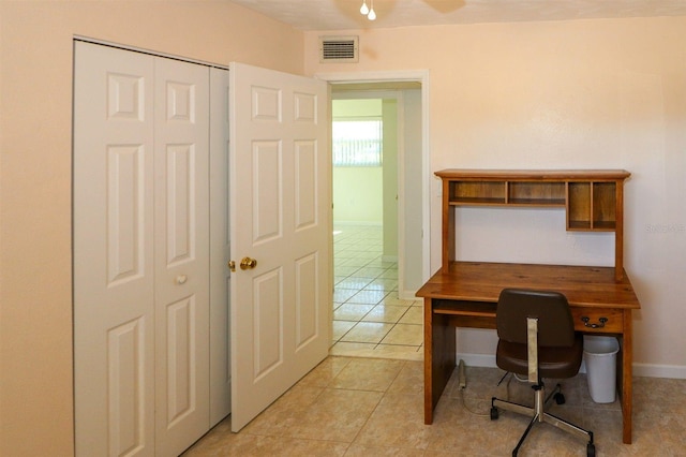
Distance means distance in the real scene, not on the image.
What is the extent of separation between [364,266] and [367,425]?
189 inches

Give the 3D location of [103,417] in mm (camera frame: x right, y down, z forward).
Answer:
(-961, 759, 2818)

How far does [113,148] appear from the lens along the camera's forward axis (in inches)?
110

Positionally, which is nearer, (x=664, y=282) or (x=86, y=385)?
(x=86, y=385)

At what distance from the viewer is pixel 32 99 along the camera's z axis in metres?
2.39

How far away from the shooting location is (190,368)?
134 inches

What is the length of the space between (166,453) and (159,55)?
180cm

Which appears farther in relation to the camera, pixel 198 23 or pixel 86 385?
pixel 198 23

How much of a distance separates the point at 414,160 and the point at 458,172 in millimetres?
2108

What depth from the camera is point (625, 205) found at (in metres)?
4.30

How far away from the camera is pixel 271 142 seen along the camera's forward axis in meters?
3.82

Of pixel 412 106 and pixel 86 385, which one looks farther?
pixel 412 106

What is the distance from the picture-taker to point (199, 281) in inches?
135

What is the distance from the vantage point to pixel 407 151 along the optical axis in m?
6.31

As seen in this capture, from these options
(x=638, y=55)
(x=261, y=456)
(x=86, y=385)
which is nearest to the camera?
(x=86, y=385)

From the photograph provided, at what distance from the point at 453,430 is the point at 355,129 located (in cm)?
930

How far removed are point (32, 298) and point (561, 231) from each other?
10.3 ft

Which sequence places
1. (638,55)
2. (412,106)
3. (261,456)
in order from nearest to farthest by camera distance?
(261,456) < (638,55) < (412,106)

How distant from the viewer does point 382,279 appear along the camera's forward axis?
7559 millimetres

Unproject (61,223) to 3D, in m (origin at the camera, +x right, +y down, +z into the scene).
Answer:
(-1.02, -0.02, 2.55)

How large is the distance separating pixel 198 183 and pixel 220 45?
2.44 ft

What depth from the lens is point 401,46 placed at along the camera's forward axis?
4.54 m

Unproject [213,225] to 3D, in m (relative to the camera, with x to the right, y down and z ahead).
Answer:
(-0.65, -0.01, 3.54)
